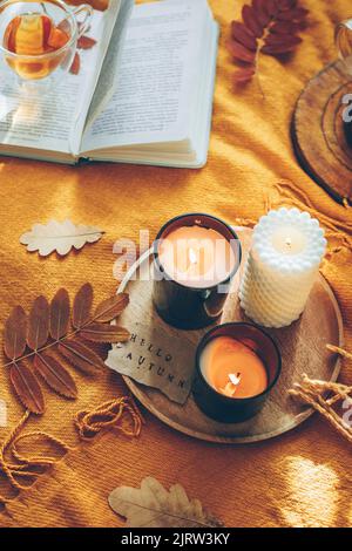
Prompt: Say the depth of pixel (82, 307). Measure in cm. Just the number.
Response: 98.3

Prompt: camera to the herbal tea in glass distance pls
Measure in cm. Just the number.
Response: 111.8

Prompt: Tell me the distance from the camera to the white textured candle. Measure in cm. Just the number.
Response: 87.8

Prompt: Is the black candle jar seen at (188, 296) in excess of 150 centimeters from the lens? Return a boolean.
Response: False

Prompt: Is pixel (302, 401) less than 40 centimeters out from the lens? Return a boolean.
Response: False

